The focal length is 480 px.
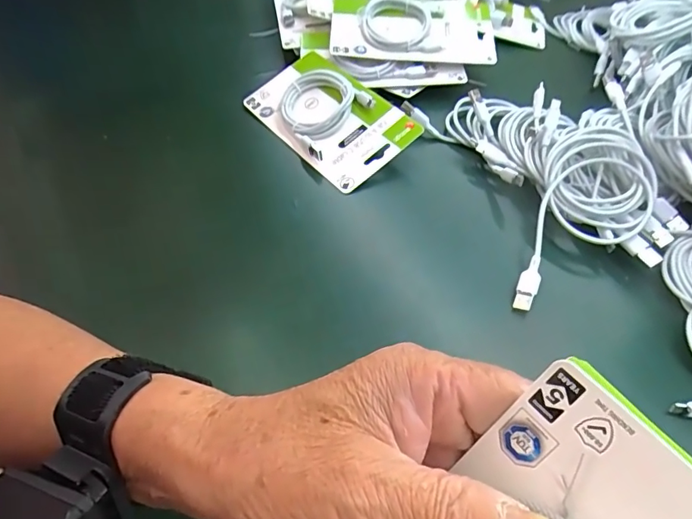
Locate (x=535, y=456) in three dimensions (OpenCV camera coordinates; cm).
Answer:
(6.5, 6.7, 16.2)

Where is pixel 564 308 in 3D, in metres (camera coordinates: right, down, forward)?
(0.182, 0.041, 0.397)

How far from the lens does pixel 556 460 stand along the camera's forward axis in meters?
0.16

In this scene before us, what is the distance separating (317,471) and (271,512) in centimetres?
2.1

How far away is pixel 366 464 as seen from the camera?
0.15 m

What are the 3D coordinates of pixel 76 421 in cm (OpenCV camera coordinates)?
(-11.6, 6.9, 20.4)

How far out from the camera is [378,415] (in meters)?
0.17

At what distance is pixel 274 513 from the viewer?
0.15m

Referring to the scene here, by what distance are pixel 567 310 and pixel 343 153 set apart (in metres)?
0.24

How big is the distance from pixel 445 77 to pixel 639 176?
212 millimetres

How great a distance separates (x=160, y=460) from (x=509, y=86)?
49.9 centimetres

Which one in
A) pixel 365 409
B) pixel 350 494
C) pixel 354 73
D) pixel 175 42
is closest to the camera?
pixel 350 494

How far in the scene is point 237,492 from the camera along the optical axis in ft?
0.53

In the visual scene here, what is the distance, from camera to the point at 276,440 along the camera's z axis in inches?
6.51

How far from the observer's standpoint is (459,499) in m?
0.15

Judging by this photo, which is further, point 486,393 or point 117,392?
point 117,392

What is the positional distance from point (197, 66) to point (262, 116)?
243 mm

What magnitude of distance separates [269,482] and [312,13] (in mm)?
494

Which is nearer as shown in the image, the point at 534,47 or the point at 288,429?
the point at 288,429

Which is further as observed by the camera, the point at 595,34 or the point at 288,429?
the point at 595,34

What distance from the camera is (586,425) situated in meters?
0.15

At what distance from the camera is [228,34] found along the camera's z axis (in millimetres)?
589

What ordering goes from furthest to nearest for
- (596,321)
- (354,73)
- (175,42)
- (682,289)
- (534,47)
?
(175,42), (534,47), (354,73), (596,321), (682,289)
